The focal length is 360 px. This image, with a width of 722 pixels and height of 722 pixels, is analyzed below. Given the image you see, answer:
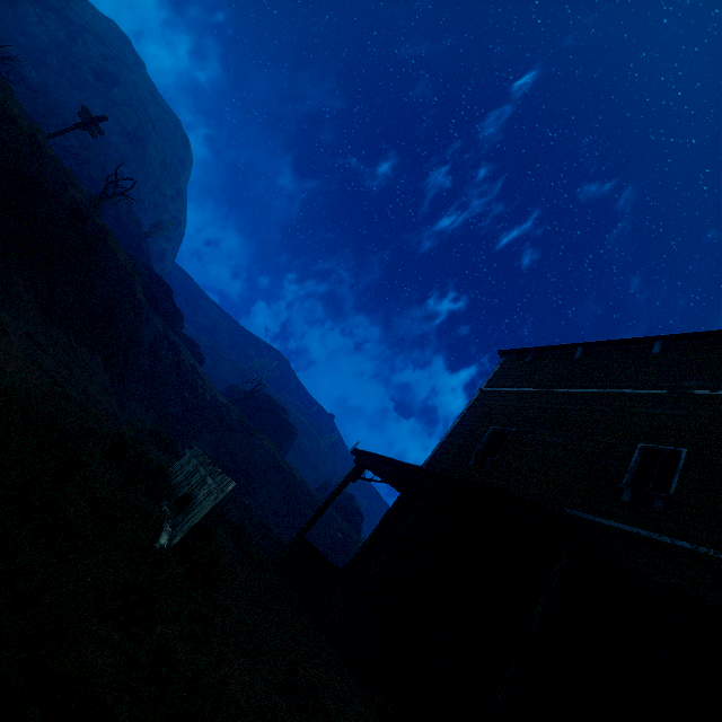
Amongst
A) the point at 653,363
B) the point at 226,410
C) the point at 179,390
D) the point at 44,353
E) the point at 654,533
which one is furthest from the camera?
the point at 226,410

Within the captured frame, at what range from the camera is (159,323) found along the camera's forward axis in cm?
2711

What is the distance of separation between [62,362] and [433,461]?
37.5 feet

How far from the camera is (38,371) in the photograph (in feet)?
21.6

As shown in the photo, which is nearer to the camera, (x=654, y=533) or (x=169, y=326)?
(x=654, y=533)

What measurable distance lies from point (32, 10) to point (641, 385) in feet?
221

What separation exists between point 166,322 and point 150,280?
365cm

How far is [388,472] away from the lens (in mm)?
9273

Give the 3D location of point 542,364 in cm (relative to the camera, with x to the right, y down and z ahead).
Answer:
(642, 14, 1280)

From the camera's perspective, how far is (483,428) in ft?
38.9

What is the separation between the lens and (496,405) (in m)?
12.4

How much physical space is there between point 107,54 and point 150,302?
44.8 m

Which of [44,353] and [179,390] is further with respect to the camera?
[179,390]

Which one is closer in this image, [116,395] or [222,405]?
[116,395]

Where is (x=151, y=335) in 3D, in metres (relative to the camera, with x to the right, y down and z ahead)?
(-13.27, -1.61, 22.89)

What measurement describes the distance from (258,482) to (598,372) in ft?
70.9

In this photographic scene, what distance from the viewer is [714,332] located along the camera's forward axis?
9.33 metres

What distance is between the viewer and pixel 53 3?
4419cm

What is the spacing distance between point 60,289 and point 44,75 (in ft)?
147

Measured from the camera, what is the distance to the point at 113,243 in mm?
16906

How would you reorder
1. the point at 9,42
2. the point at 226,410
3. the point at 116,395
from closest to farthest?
the point at 116,395, the point at 226,410, the point at 9,42

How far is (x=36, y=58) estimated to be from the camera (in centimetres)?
3881

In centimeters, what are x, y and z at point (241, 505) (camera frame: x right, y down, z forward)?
(-401, 489, 1217)
